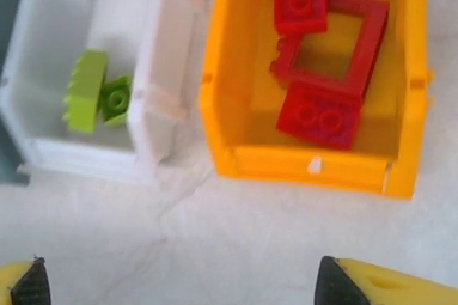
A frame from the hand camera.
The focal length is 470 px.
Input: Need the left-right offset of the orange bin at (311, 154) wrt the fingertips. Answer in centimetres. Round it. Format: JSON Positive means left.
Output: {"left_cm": -8}
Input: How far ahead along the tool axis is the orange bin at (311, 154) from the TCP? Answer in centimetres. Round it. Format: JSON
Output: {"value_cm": 17}
